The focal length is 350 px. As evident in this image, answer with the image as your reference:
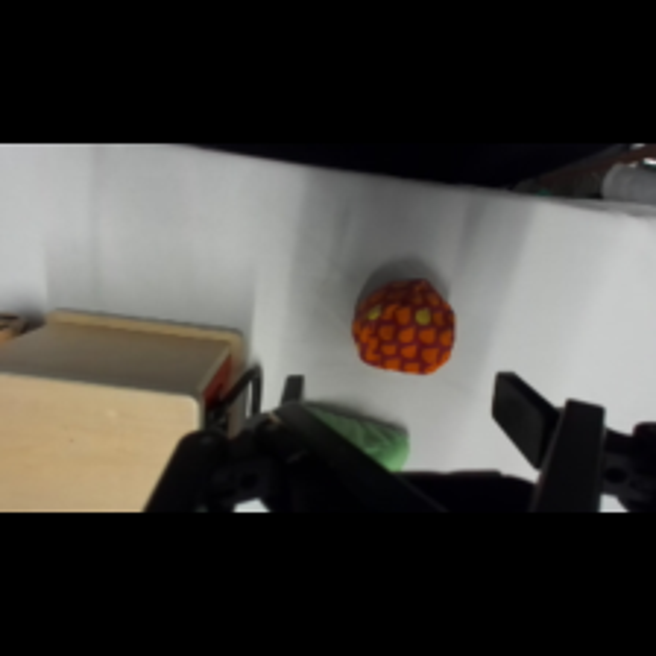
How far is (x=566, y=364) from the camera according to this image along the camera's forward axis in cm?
28.8

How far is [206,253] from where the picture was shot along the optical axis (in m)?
0.26

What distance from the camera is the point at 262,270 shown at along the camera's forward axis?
267 mm

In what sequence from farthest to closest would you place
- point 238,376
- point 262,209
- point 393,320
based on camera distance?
1. point 238,376
2. point 262,209
3. point 393,320

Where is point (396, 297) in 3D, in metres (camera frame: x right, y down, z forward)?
(0.044, -0.023, 0.231)

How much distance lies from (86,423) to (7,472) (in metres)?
0.06

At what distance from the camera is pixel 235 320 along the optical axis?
27.7 cm

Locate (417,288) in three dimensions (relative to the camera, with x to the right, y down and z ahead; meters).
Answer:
(0.058, -0.029, 0.235)

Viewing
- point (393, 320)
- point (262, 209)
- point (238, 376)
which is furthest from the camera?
point (238, 376)

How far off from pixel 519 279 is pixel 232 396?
0.23 meters

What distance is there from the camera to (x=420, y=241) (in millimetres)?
261

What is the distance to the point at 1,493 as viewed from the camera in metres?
0.20

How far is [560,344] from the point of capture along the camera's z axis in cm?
28.3

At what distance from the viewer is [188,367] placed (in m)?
0.22

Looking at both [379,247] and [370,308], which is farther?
[379,247]

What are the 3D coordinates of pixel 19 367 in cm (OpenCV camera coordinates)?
(-16.5, 1.9, 18.8)

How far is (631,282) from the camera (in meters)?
0.27

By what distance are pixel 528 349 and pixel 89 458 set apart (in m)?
0.31

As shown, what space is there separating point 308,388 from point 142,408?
5.36 inches

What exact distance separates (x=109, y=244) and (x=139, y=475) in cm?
16.9

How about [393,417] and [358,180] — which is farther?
[393,417]

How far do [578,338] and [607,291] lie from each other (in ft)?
0.13

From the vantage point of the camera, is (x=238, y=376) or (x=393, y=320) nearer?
(x=393, y=320)
